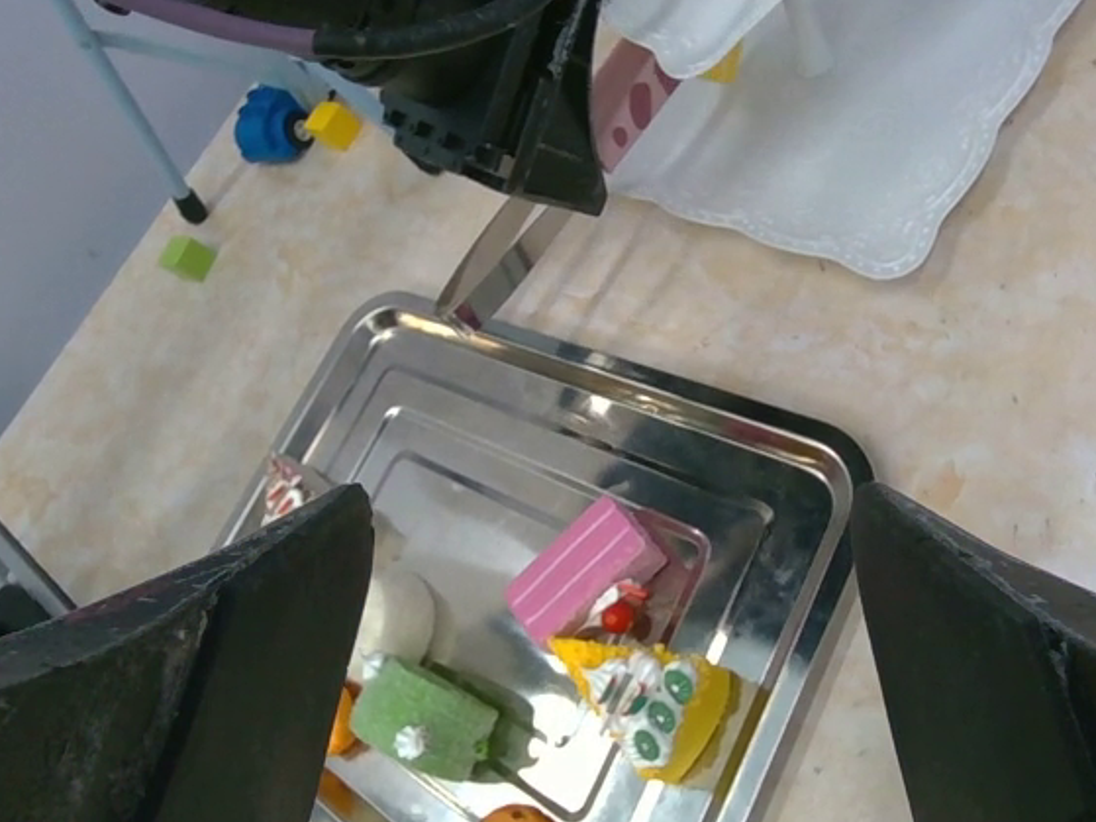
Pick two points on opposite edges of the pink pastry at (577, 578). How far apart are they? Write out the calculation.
True size ≈ 6.6 cm
Edges: (523, 625), (640, 526)
Size in the image = √((640 - 523)² + (625 - 526)²) = 153 px
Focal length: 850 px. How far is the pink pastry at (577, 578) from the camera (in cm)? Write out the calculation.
Depth = focal length · true size / size in the image = 850 · 6.6 / 153 = 36.7 cm
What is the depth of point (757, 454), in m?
0.381
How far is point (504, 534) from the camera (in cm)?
42.3
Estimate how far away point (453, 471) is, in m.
0.454
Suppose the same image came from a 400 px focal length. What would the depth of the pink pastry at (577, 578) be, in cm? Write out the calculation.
Depth = focal length · true size / size in the image = 400 · 6.6 / 153 = 17.3 cm
